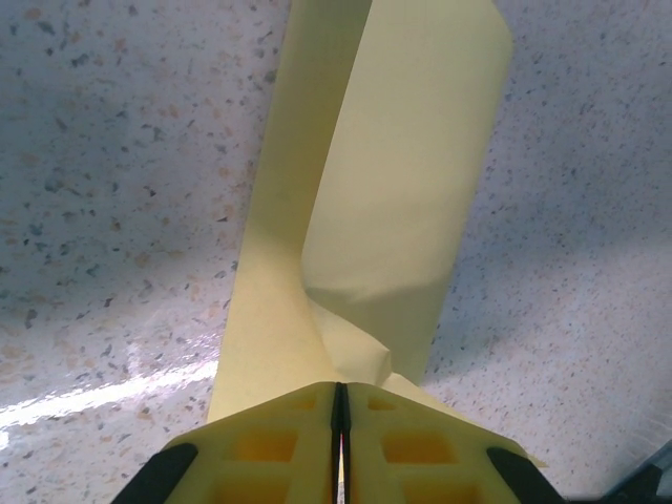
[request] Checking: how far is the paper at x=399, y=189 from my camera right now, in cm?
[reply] 15.4
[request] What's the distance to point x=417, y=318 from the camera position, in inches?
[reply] 7.0
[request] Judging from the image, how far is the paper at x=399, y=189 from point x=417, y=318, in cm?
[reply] 5.9
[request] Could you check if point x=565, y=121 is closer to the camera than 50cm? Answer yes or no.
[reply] Yes.
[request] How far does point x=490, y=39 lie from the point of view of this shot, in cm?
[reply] 16.2
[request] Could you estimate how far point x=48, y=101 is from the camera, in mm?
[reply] 94
